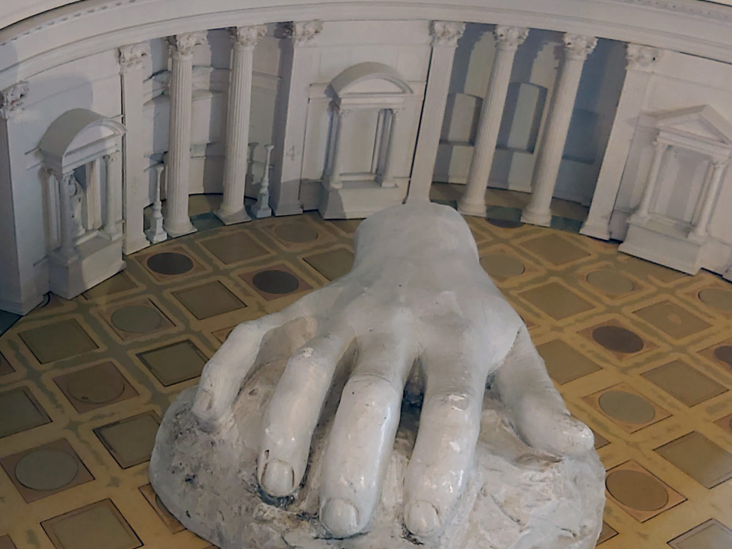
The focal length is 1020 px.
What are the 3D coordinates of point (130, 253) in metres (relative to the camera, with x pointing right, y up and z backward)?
(-3.07, 0.28, -13.08)

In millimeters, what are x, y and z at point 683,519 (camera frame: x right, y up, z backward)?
(2943, -2285, -9888)

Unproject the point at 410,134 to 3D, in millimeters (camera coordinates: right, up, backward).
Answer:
(630, 2045, -15020)

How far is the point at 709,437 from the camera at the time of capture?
36.4ft

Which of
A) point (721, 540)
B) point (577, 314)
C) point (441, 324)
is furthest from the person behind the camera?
point (577, 314)

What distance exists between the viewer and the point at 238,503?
815 centimetres

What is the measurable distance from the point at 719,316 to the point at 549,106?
4.16m

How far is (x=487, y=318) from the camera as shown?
835 centimetres

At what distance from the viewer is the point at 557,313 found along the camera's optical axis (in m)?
13.1

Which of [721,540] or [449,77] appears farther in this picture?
[449,77]

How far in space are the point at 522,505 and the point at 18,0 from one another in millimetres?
6487

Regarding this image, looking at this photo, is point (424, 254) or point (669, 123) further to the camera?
point (669, 123)

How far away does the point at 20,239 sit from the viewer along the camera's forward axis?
36.6 feet

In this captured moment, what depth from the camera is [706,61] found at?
45.2ft

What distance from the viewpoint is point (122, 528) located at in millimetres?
8683

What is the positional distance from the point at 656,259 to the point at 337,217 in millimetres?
4465

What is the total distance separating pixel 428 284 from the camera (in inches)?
334

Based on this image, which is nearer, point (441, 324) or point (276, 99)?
point (441, 324)

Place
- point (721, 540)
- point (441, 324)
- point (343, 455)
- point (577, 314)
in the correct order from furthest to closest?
1. point (577, 314)
2. point (721, 540)
3. point (441, 324)
4. point (343, 455)

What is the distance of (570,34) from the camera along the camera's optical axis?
46.6ft

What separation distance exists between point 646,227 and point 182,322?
22.4 ft

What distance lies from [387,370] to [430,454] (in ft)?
2.56

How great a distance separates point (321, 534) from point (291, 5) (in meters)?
7.58
